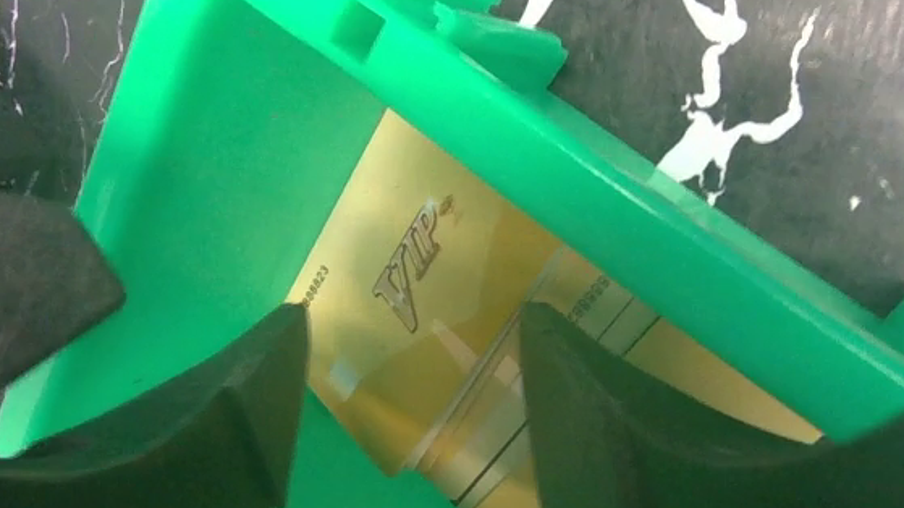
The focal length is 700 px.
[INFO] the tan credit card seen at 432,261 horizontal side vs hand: right
